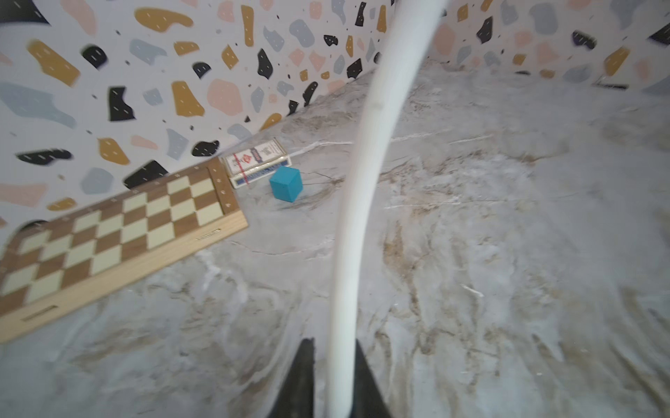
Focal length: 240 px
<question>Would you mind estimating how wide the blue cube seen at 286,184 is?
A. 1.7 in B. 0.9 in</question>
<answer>A. 1.7 in</answer>
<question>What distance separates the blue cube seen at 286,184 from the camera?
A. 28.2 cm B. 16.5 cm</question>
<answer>A. 28.2 cm</answer>
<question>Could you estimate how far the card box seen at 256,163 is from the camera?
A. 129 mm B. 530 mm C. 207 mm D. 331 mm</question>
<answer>D. 331 mm</answer>
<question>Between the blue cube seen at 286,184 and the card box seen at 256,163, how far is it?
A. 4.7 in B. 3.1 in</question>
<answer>B. 3.1 in</answer>
